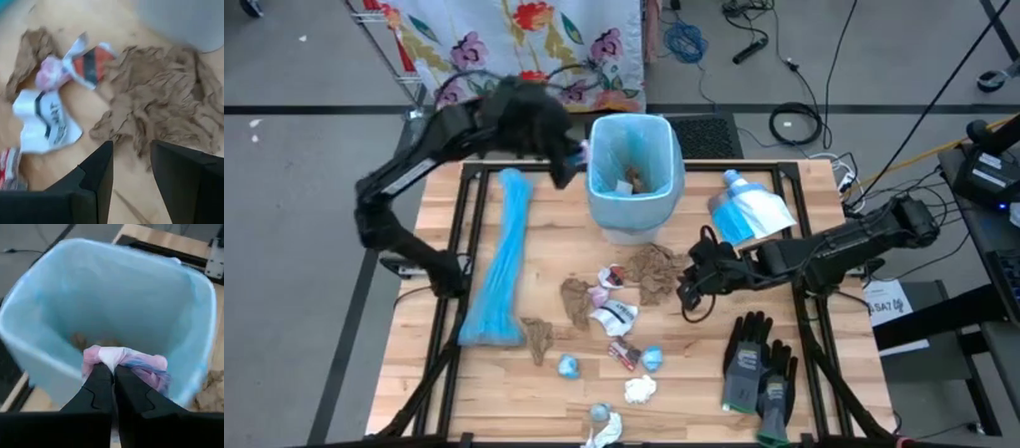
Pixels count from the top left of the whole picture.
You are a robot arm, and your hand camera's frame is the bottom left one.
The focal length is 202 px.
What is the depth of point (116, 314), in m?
0.32
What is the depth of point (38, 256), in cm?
191.1
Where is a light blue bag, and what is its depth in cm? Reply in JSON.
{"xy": [99, 293], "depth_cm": 29.4}
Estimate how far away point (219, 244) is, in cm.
66.0
